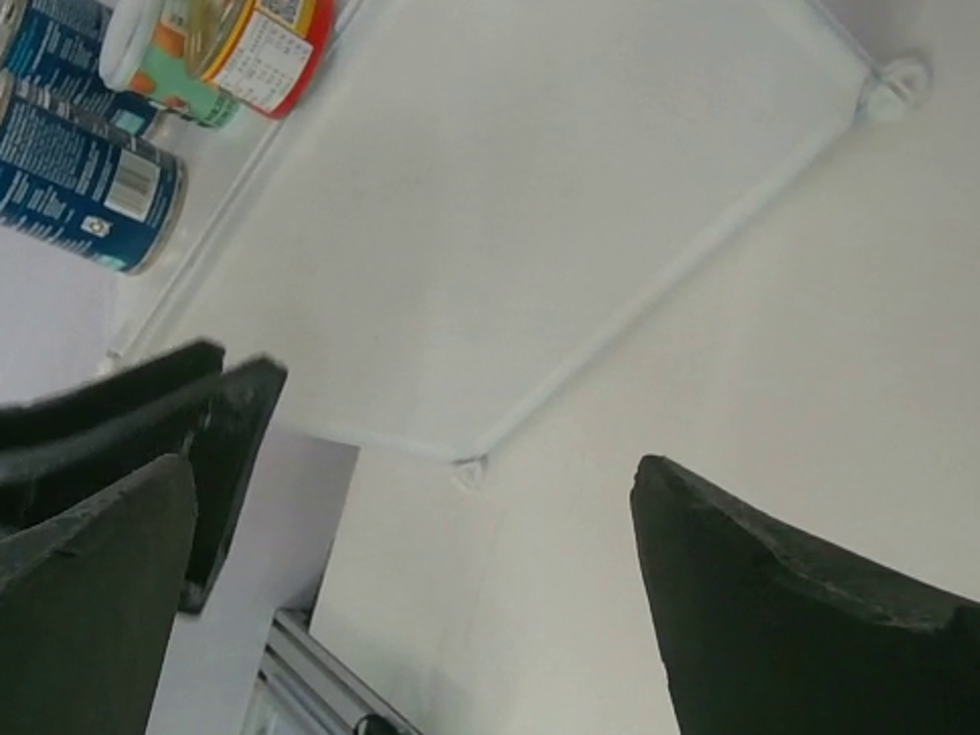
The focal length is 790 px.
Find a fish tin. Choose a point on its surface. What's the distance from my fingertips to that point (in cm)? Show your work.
Where the fingertips would meet: at (411, 469), depth ≈ 14.9 cm
Fish tin: at (47, 169), depth ≈ 43.9 cm
Ahead = object depth − fingertip depth = 43.9 − 14.9 = 29.0 cm
Right of the fingertips ≈ -20.7 cm
Down from the fingertips ≈ -13.5 cm
Total distance = √(ahead² + right² + down²) = √(29.0² + (-20.7)² + (-13.5)²) = 38.1 cm
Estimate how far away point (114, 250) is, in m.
0.483
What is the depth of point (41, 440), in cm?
30.3
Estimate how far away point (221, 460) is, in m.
0.262
